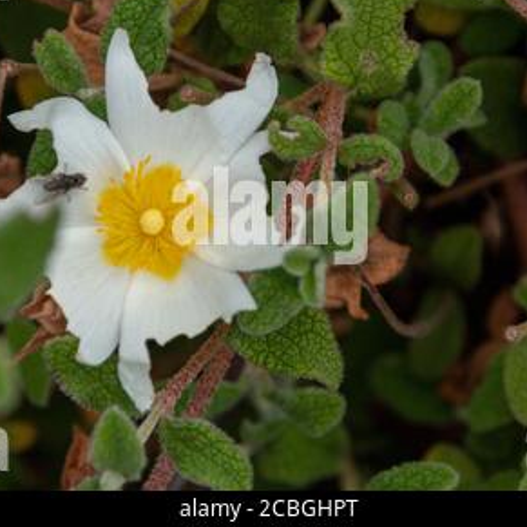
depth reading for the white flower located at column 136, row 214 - 27.2 centimeters
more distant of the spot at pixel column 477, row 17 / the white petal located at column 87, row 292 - the spot at pixel column 477, row 17
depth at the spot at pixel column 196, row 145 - 26.9 centimeters
